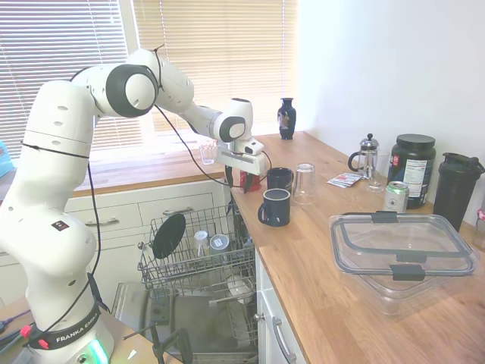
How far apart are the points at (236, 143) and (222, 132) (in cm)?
11.3
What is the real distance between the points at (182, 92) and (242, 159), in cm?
39.2
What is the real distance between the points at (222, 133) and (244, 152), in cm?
13.4
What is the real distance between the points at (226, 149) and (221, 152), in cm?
3.0
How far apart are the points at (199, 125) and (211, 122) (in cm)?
5.5
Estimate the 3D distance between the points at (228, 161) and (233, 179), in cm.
8.8
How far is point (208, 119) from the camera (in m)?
0.94
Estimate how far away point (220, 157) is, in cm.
112.0
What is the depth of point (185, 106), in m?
0.77
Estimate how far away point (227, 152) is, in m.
1.09
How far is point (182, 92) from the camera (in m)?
0.73
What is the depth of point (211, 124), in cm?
93.2
